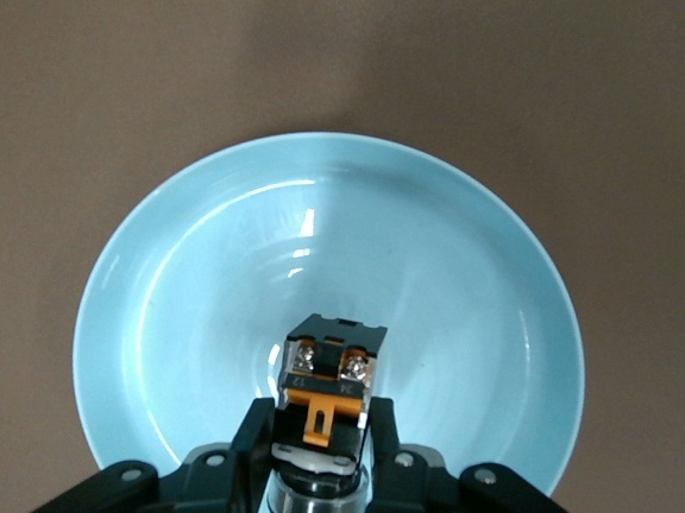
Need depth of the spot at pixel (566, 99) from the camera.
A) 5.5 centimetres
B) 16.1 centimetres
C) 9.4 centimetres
B) 16.1 centimetres
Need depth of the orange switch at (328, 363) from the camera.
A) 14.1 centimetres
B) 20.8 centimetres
A) 14.1 centimetres
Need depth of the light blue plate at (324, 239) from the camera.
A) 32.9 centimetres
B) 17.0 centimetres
B) 17.0 centimetres
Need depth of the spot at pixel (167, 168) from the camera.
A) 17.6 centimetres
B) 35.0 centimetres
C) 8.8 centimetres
A) 17.6 centimetres
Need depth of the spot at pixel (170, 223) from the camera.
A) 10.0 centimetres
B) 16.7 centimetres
B) 16.7 centimetres
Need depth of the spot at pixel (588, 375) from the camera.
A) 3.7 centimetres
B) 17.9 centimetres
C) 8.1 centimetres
B) 17.9 centimetres
